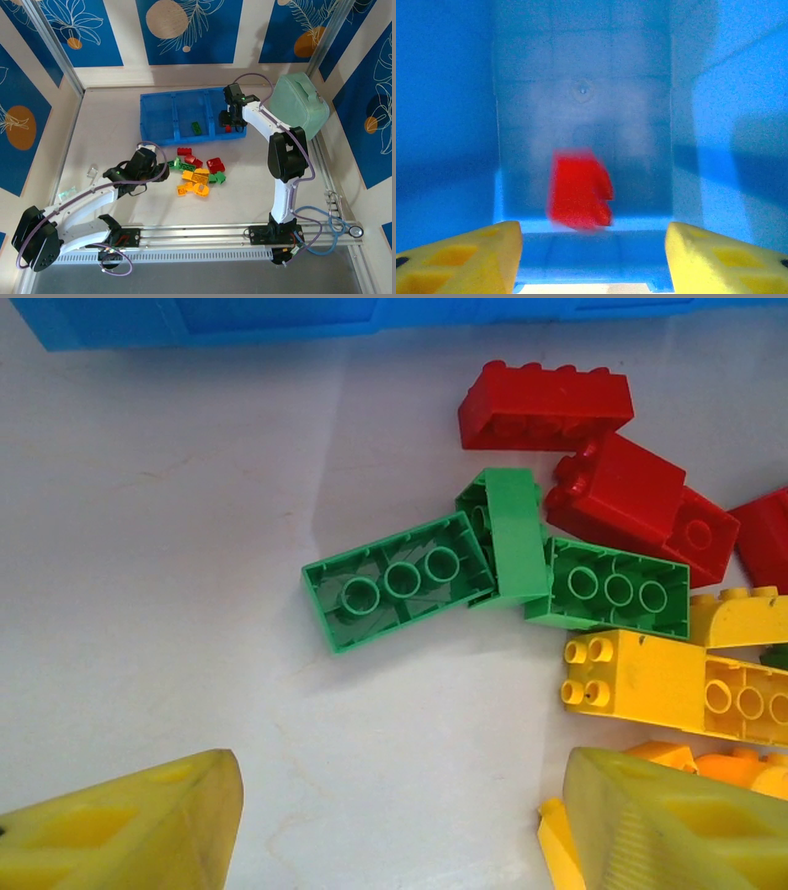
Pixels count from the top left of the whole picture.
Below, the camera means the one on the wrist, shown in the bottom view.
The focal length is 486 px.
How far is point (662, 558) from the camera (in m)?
0.200
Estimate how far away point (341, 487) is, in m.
0.193
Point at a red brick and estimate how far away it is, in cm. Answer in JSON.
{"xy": [548, 405], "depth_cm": 18.6}
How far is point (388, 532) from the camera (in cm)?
19.5
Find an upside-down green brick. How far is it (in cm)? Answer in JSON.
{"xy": [400, 581], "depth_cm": 17.5}
